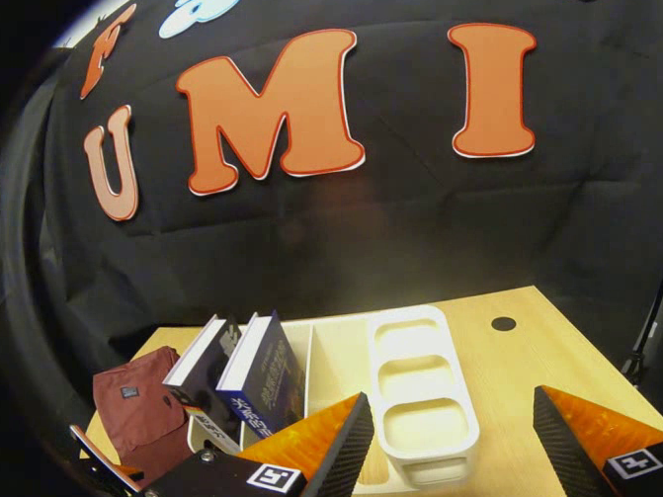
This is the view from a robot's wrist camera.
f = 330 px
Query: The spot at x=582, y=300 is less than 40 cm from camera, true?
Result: No.
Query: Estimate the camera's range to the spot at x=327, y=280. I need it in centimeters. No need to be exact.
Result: Approximately 68 cm.
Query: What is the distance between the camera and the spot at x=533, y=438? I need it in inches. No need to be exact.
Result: Approximately 12 in.
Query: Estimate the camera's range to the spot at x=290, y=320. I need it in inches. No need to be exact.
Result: Approximately 30 in.
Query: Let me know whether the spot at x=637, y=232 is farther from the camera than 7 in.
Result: Yes.
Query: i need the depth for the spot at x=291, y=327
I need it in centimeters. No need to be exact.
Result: Approximately 45 cm.
